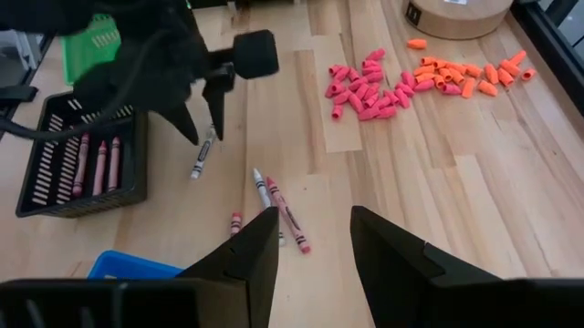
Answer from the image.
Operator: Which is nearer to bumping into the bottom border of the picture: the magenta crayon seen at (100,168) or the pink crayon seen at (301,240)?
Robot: the pink crayon
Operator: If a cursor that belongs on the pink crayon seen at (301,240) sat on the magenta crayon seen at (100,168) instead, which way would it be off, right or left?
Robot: left
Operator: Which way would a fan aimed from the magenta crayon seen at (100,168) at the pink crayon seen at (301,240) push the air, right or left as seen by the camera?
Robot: right
